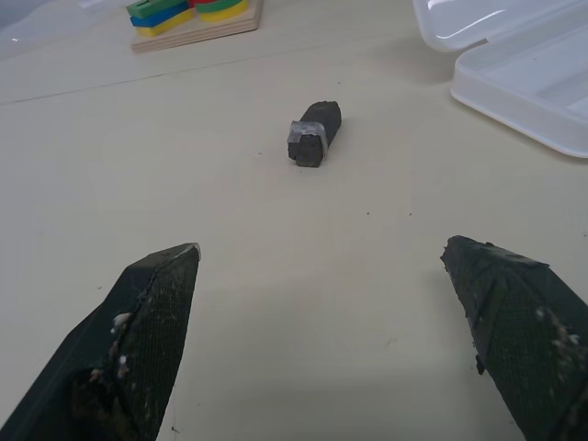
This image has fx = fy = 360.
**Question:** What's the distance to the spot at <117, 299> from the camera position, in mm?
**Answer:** Its depth is about 68 mm.

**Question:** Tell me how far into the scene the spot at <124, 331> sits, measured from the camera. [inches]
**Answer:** I'd estimate 2.4 in.

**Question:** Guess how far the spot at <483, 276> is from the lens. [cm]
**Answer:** Estimated at 8.1 cm.

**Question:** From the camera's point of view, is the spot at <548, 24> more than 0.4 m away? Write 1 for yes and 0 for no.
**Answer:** 0

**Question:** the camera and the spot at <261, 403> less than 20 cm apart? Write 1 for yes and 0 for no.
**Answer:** 1

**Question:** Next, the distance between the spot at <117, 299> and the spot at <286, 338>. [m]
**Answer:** Somewhere around 0.055 m.

